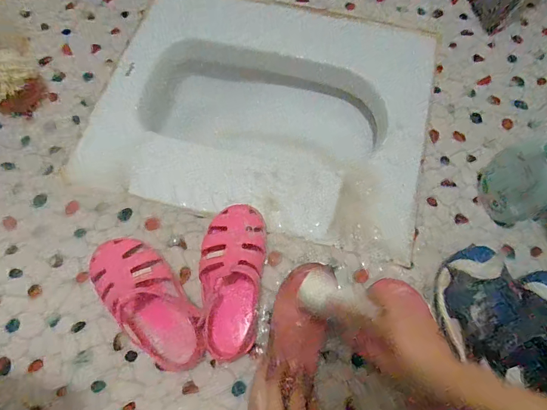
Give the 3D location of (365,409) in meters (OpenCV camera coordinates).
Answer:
(0.111, 0.245, 0.433)

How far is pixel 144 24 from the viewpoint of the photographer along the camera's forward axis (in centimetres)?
64.7

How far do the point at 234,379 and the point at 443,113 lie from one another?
491mm

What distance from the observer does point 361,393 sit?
439 millimetres

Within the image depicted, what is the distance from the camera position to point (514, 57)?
581 millimetres

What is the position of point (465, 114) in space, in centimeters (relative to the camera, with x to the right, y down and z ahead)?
(30.7, -14.5, 56.3)

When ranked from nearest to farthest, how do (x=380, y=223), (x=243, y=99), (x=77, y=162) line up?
(x=380, y=223)
(x=77, y=162)
(x=243, y=99)

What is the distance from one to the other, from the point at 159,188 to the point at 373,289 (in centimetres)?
33.2

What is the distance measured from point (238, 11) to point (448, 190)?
18.54 inches

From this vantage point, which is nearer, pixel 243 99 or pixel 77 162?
pixel 77 162

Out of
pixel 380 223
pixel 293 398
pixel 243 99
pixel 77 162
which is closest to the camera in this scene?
pixel 293 398

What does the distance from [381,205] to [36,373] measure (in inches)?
19.10

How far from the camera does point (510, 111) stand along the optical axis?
1.818ft

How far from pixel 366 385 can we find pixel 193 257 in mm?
275

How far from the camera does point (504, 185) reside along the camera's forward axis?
0.482 m

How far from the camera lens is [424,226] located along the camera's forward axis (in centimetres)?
50.2

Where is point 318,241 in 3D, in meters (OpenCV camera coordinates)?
(0.063, 0.051, 0.509)

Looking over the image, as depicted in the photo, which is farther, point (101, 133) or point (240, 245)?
point (101, 133)

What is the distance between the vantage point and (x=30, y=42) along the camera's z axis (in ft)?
2.081

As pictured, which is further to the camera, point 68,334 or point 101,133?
point 101,133

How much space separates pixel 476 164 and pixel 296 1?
1.376 feet

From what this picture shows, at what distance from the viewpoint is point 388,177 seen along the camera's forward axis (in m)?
0.536

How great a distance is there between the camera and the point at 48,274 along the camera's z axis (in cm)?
51.3
